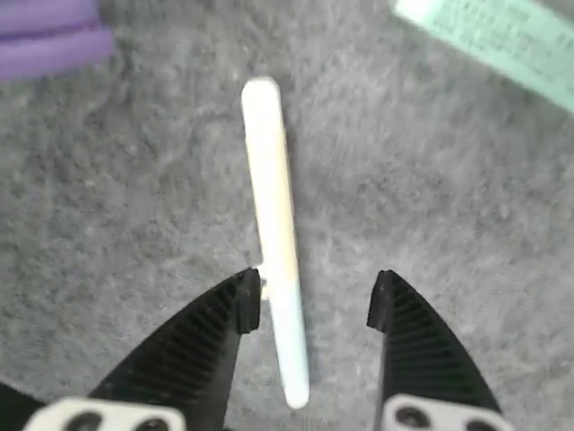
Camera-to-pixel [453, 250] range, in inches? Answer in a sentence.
Its depth is about 6.1 inches.
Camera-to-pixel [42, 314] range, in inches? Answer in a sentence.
Its depth is about 6.8 inches.
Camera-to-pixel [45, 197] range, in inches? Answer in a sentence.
Its depth is about 5.7 inches.
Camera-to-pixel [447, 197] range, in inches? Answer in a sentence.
Its depth is about 5.6 inches.
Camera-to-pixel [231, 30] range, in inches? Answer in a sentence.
Its depth is about 4.6 inches.
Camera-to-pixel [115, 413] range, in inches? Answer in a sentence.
Its depth is about 2.8 inches.
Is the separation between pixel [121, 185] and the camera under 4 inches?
No.
